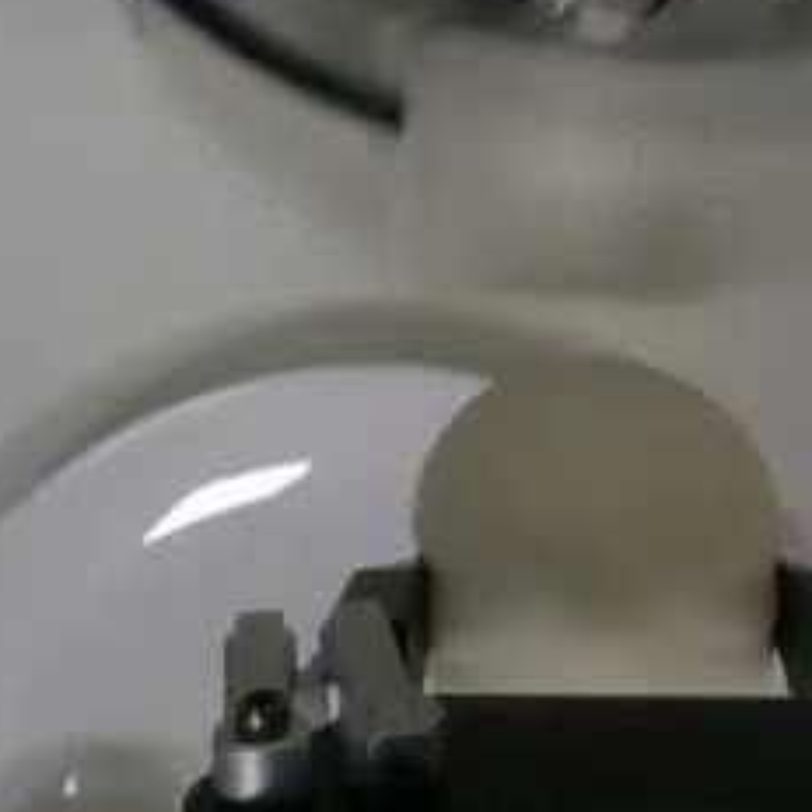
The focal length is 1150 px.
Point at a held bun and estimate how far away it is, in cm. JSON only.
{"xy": [596, 502], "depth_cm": 21.5}
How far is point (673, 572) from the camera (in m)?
0.21
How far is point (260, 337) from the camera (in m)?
0.38
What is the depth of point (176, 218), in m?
0.39
